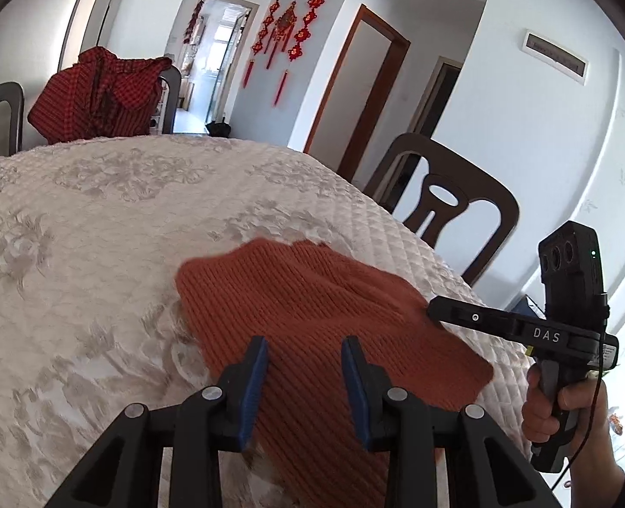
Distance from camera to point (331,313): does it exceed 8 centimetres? Yep.
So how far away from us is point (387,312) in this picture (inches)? 7.3 inches.
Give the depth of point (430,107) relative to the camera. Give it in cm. 227.5 centimetres.
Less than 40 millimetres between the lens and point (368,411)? Nope.
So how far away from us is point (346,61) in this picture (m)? 2.010 metres.
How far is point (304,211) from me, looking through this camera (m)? 0.353 metres.
